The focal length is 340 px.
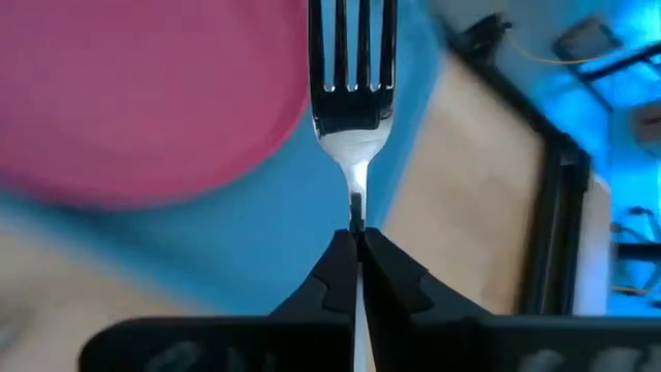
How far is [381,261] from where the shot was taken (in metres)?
0.080

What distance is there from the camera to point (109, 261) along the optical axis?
7.84 inches

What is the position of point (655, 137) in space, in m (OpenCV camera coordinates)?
(2.215, -0.321, 2.244)

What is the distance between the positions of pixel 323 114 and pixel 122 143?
0.163m

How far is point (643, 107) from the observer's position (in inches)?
91.73

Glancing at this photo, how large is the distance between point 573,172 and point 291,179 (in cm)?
37.0

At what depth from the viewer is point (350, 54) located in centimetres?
10.2

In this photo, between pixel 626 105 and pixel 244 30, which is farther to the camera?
pixel 626 105

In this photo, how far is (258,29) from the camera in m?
0.262

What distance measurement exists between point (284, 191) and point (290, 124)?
53 mm

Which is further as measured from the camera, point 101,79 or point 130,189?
point 101,79

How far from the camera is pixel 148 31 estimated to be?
0.231 meters

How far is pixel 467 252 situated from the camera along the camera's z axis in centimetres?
32.4

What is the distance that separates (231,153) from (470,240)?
243 mm

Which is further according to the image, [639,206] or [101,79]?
[639,206]

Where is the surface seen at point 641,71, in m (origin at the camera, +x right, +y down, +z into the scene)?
(2.379, -0.862, 2.515)

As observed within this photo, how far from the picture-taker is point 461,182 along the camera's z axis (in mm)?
344

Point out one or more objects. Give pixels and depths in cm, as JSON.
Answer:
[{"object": "tines", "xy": [364, 50], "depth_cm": 10.2}, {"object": "fork", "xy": [353, 107], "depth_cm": 10.4}]
